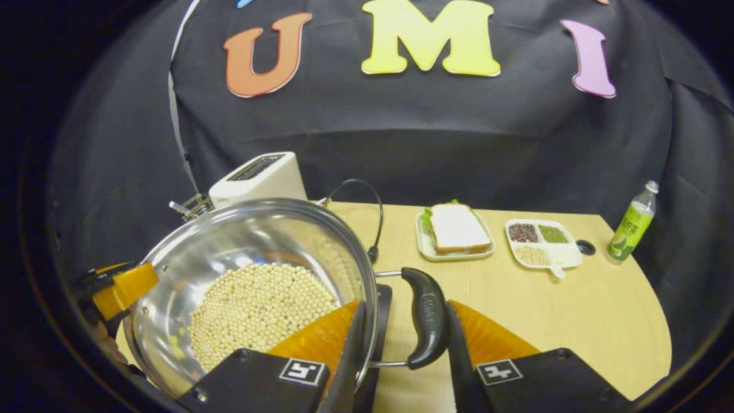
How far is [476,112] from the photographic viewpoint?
0.541 meters

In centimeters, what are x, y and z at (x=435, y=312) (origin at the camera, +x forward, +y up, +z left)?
(11.5, -6.6, -3.6)

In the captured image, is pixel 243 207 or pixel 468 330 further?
pixel 243 207

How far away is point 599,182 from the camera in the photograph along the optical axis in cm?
50.9

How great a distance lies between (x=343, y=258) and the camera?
19.4 centimetres

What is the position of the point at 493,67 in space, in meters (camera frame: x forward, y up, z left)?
(0.467, 0.428, -0.317)

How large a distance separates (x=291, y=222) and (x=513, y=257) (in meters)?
0.405

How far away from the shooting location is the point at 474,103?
53.2 centimetres

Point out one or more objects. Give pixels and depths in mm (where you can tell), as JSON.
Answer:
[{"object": "pot", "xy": [251, 266], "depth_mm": 258}, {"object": "cooktop", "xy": [376, 340]}]

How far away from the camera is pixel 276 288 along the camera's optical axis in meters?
0.228

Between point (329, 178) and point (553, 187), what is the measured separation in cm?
71.3

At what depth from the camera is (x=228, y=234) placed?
25.7 cm

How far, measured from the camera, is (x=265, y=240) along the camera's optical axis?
26.1 cm

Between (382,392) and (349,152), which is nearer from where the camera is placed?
(382,392)

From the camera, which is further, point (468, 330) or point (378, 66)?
point (378, 66)

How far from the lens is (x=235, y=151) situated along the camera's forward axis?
2.415ft

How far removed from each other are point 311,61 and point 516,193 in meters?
0.762

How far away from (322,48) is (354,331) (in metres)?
0.731
